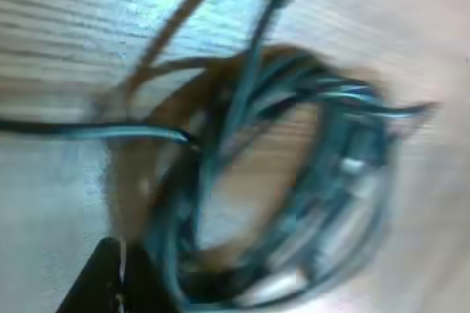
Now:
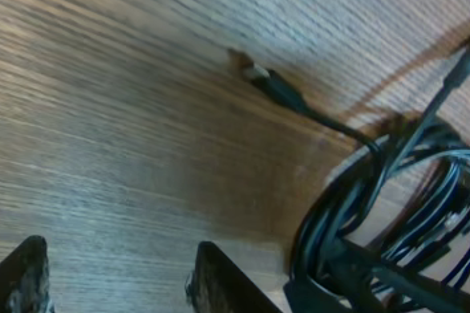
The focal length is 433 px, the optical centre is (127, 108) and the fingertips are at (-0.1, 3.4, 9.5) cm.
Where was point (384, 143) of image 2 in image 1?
[200, 126]
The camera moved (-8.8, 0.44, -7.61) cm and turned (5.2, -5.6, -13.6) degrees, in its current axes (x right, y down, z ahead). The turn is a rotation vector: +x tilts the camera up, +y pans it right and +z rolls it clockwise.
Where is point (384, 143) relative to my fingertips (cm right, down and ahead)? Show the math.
Same point in image 1: (200, 126)
Lens distortion: small
Corrected for the turn = (200, 126) rotated by (-5.2, 5.6, 13.6) degrees = (234, 188)
Parallax in x = 234 - 384 = -150 px
Pixels from centre = 234 - 127 = 107 px
Depth = (focal length * move right - pixels from centre * move ahead) / parallax = (433 * (-8.8) - 107 * (-7.61)) / (-150) = (-3810.4 - (-814.27)) / (-150) = -2996.13 / (-150) = 20.0 cm
Right of the camera ~ 12.0 cm
Down from the camera ~ 1.7 cm
Offset = (right, down, depth) - fingertips = (12.0, 1.7, 20.0) - (-0.1, 3.4, 9.5) = (12.1, -1.7, 10.5) cm
Between the fingers? no
